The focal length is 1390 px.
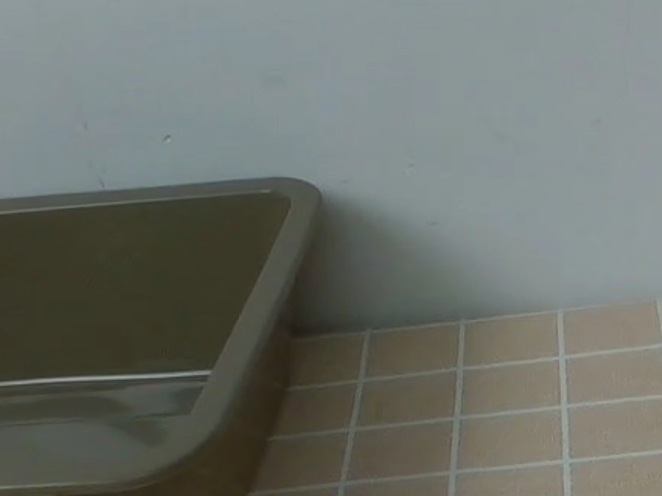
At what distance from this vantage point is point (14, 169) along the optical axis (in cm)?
68.9

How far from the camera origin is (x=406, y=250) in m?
0.675

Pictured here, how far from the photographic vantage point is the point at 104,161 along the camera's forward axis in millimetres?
678

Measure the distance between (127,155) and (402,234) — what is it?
0.445 feet

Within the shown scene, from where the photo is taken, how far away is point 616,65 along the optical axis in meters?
0.611

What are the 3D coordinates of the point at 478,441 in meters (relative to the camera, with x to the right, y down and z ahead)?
(0.063, 0.083, 0.589)

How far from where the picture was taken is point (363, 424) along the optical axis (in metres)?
0.620

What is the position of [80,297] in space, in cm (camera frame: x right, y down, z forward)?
(-12.1, 2.5, 68.5)

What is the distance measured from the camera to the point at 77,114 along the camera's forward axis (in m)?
0.668

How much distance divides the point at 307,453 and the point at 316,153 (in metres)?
0.143

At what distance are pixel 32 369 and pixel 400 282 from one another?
19.0 centimetres

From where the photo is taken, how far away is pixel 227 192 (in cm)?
64.9

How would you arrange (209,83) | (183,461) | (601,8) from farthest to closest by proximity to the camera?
(209,83) > (601,8) > (183,461)

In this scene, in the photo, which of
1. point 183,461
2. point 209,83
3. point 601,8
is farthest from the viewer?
point 209,83

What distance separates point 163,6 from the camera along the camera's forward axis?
0.634 meters

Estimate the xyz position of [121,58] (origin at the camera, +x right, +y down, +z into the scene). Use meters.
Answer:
(-0.094, -0.085, 0.649)

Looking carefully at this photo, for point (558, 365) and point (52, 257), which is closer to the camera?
point (558, 365)

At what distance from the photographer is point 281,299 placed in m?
0.557

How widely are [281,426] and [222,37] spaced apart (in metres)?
0.177

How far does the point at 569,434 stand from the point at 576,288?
0.110m

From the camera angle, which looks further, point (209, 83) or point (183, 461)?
point (209, 83)

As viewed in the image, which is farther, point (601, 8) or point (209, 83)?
point (209, 83)

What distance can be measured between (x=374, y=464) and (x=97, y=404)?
15.9 cm
